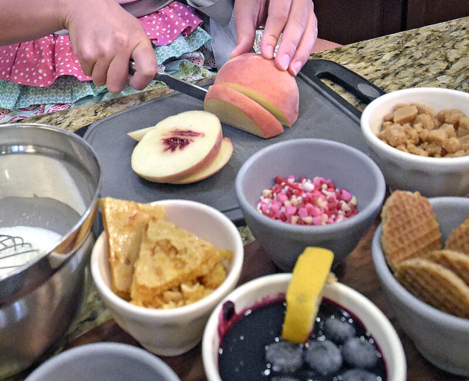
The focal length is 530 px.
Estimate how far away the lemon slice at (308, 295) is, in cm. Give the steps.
Edges: (319, 247), (290, 342)
Actual size: about 4.8 cm
Size in the image = sqrt((319 - 290)^2 + (342 - 247)^2) = 99 px
Depth = focal length * actual size / size in the image = 530 * 4.8 / 99 = 25.7 cm
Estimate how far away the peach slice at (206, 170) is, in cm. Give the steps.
Edges: (179, 184), (229, 139)
Actual size: about 5.8 cm
Size in the image = sqrt((229 - 179)^2 + (184 - 139)^2) = 67 px
Depth = focal length * actual size / size in the image = 530 * 5.8 / 67 = 45.9 cm
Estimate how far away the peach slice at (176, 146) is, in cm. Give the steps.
Edges: (131, 168), (220, 124)
Actual size: about 8.9 cm
Size in the image = sqrt((220 - 131)^2 + (168 - 124)^2) = 99 px
Depth = focal length * actual size / size in the image = 530 * 8.9 / 99 = 47.6 cm
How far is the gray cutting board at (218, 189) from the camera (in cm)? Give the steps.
Edges: (100, 164), (382, 94)
Actual size: about 27.7 cm
Size in the image = sqrt((382 - 100)^2 + (164 - 94)^2) = 291 px
Depth = focal length * actual size / size in the image = 530 * 27.7 / 291 = 50.5 cm
